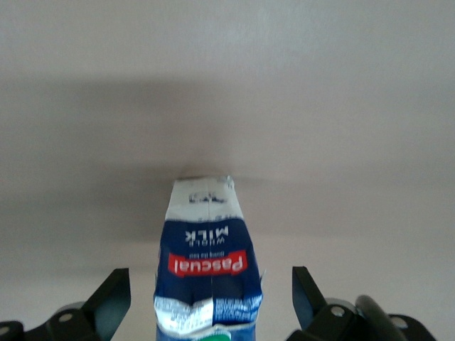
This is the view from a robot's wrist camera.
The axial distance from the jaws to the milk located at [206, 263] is 2.3cm.
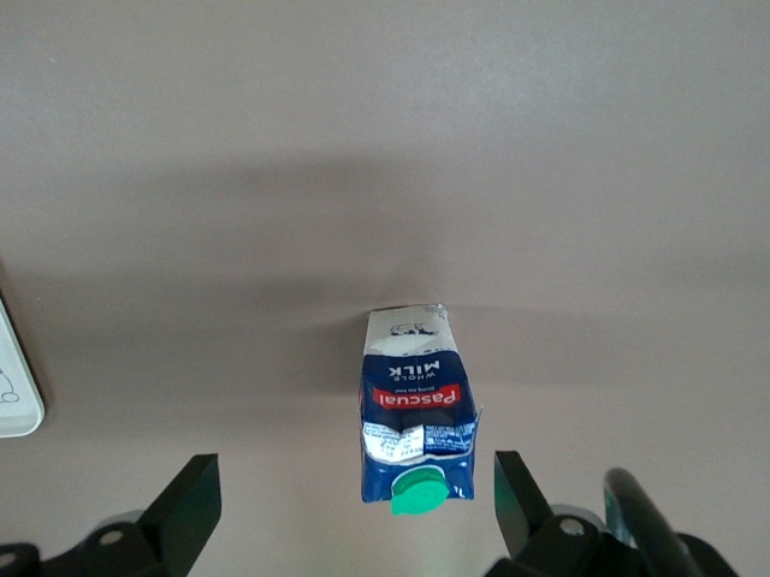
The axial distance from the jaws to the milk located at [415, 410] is 11.0cm.
